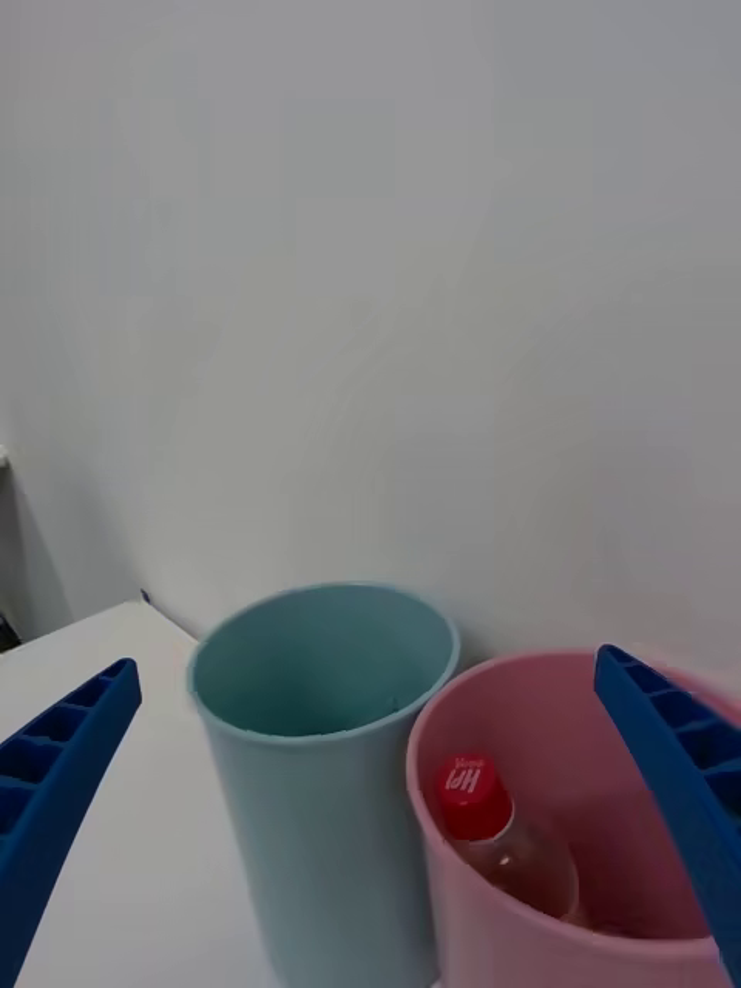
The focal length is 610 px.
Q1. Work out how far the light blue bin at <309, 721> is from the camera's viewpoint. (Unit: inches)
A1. Estimated at 18.1 inches.

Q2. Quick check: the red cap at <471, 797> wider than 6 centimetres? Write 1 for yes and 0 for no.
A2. 0

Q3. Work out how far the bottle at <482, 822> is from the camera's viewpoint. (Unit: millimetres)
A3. Estimated at 273 millimetres.

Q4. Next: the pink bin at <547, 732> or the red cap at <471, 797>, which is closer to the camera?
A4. It looks like the red cap is nearer.

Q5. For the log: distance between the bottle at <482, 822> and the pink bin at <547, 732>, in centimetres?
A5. They're about 9.0 centimetres apart.

